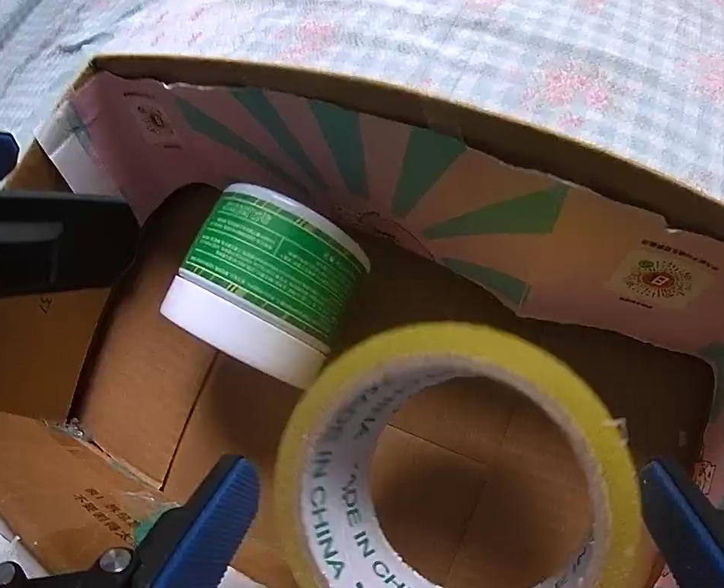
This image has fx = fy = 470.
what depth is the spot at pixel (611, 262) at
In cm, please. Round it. About 13 cm.
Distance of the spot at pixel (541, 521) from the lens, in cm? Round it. About 16 cm.
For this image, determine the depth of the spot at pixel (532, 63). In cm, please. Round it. About 23 cm.
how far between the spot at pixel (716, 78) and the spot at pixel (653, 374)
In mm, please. About 202 mm.
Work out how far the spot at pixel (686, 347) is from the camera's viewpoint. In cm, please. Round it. About 15 cm.
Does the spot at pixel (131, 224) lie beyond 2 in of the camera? Yes.
